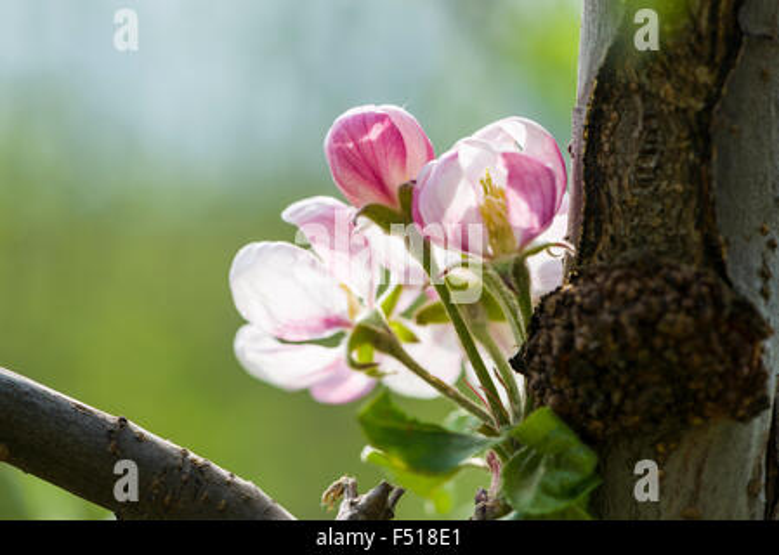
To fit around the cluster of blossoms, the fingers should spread 6.3 centimetres.
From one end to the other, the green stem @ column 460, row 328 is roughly 3.6 centimetres.
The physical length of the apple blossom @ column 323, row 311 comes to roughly 4.2 centimetres.
